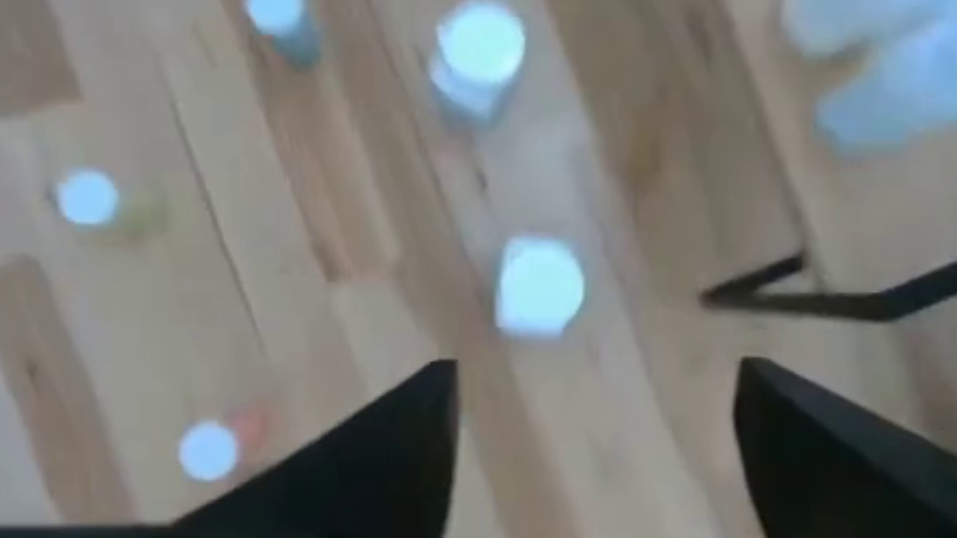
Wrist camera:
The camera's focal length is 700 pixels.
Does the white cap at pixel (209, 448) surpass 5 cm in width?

No

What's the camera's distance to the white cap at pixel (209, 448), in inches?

13 in

